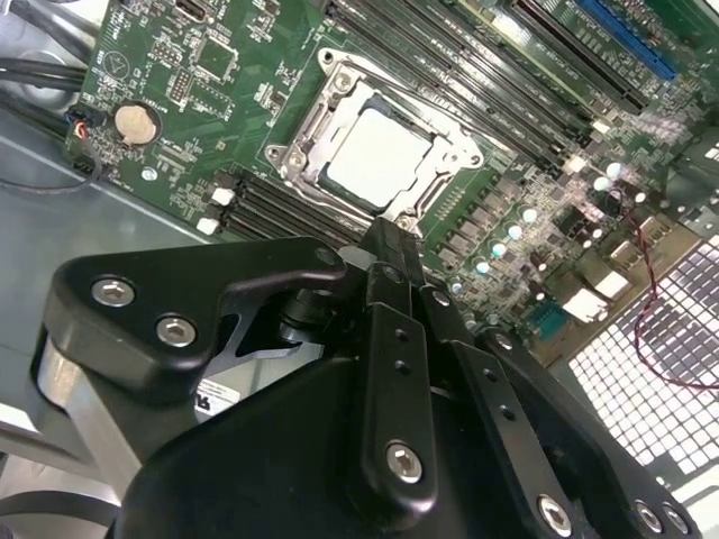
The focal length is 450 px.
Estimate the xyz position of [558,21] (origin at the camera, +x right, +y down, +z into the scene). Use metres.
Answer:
(0.095, -0.116, 0.208)

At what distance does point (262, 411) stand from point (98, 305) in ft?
0.098

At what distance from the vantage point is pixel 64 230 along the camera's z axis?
0.674 feet

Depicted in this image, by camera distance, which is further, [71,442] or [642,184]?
[642,184]

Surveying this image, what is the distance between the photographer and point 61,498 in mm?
274

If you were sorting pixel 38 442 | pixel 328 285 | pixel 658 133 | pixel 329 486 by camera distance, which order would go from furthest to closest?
pixel 658 133, pixel 38 442, pixel 328 285, pixel 329 486

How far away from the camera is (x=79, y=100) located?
226mm

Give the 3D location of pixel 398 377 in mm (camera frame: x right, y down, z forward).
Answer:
(7, 20, 79)

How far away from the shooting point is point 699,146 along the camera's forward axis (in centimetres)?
24.0

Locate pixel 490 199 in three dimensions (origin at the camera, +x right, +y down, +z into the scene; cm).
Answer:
(7.5, -3.9, 25.2)

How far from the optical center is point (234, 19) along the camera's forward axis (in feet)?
0.686

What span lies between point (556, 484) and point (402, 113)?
0.640ft

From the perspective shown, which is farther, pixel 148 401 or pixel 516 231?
pixel 516 231

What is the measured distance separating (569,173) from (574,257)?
6.5 centimetres

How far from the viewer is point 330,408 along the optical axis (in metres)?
0.076

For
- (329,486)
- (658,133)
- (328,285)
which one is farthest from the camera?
(658,133)

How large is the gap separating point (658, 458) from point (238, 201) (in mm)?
246

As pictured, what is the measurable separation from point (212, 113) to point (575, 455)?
0.721 feet

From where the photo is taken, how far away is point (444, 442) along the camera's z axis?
7.9cm

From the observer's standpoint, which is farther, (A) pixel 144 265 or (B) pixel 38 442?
(B) pixel 38 442

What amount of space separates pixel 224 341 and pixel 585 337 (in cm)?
24.7

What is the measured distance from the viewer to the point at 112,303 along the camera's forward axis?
0.227ft

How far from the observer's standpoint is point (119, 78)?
0.725ft
